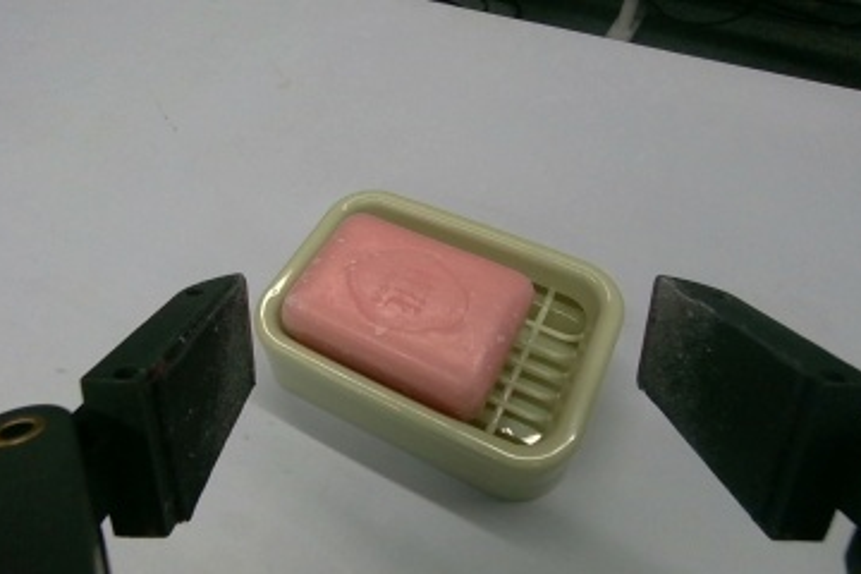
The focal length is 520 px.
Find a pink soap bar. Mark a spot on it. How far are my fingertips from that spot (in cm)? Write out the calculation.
Where the fingertips would meet: pixel (444, 317), depth ≈ 11.2 cm
Pink soap bar: pixel (402, 304), depth ≈ 17.5 cm
Forward = object depth - fingertip depth = 17.5 - 11.2 = 6.3 cm
Right of the fingertips ≈ -0.9 cm
Down from the fingertips ≈ 0.0 cm
Total distance = sqrt(forward^2 + right^2 + down^2) = sqrt(6.3^2 + (-0.9)^2 + 0.0^2) = 6.4 cm
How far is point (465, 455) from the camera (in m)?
0.166
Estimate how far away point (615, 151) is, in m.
0.273
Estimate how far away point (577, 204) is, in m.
0.254
